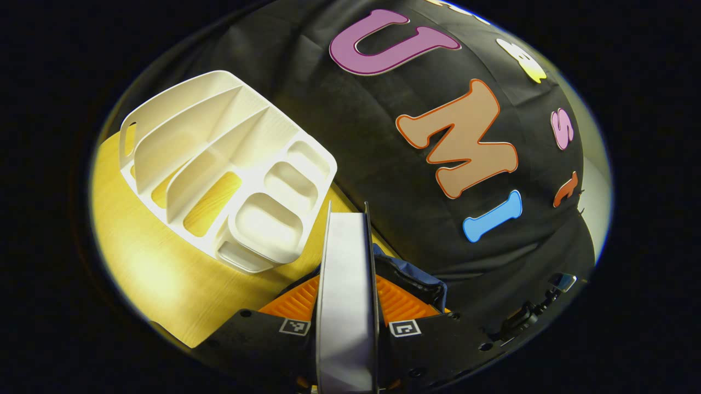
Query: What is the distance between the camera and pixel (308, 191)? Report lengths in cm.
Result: 27.3
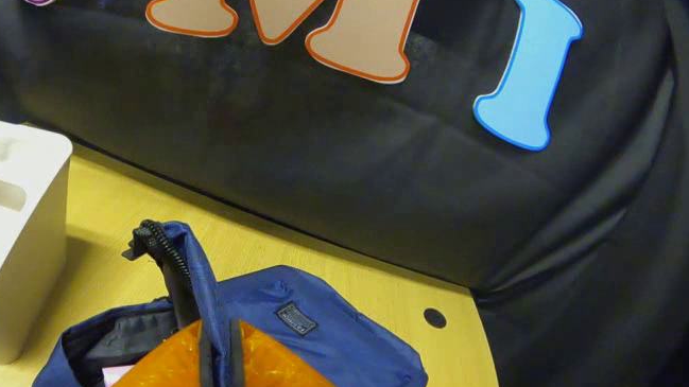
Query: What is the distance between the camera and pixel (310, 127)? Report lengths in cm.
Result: 46.9
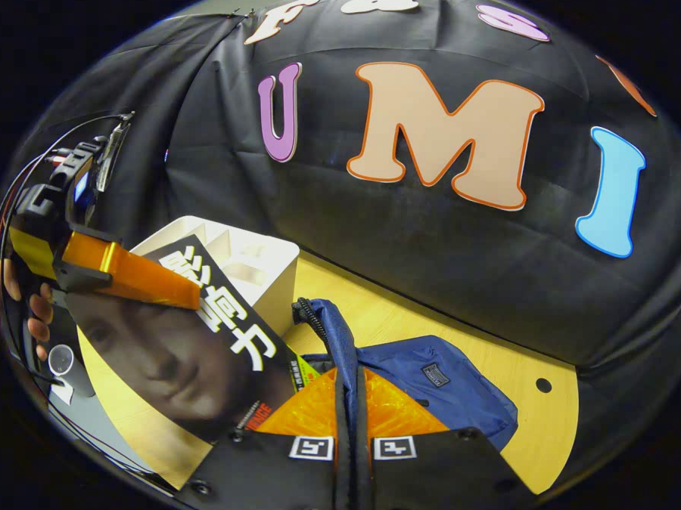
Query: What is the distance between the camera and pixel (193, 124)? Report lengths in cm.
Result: 64.2
